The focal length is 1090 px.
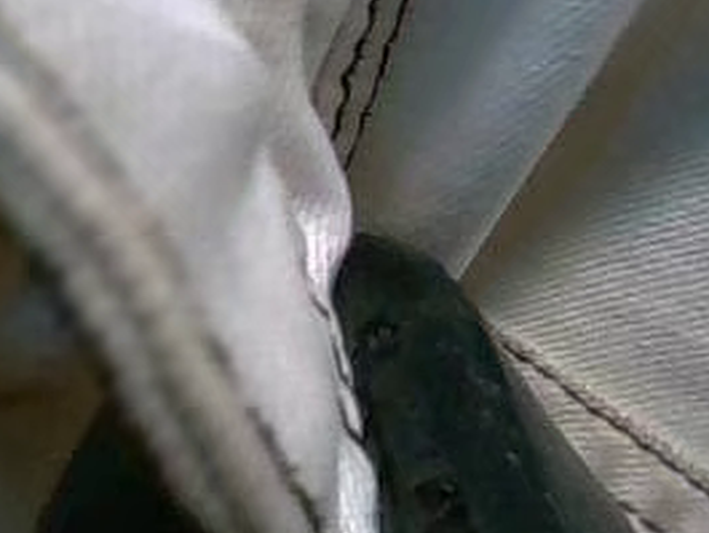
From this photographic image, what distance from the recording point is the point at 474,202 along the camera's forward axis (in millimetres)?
94

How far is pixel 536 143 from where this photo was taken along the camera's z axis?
92 mm

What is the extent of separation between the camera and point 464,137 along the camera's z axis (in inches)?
3.61

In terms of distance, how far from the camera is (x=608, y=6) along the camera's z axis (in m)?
0.09

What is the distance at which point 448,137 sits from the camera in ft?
0.30

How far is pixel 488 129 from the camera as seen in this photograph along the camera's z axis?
9.1 cm

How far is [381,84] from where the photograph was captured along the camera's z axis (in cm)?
9.3

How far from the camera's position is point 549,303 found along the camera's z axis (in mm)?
100
